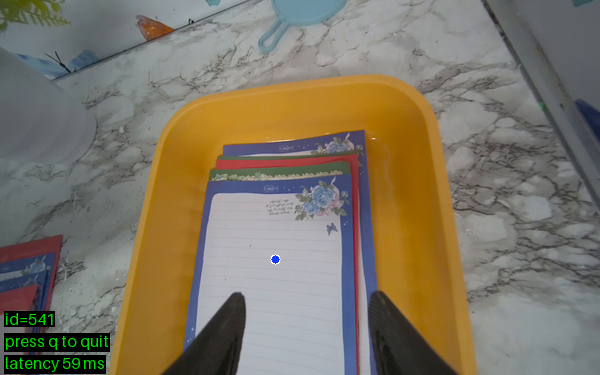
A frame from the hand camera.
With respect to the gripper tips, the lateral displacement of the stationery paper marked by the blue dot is 27 millimetres to the left.
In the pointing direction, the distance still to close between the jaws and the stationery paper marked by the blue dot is 96 millimetres.
